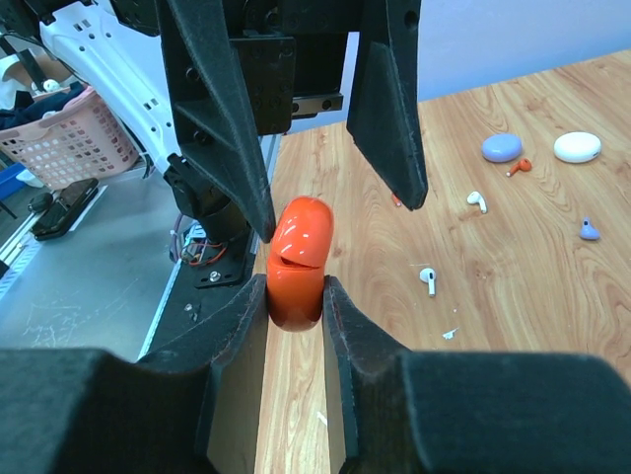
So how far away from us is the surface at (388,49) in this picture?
0.162 m.
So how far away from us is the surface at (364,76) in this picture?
0.184 m.
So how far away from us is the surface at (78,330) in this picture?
0.523 m.
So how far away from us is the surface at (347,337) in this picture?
0.088 m.
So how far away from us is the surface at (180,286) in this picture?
0.522 m.
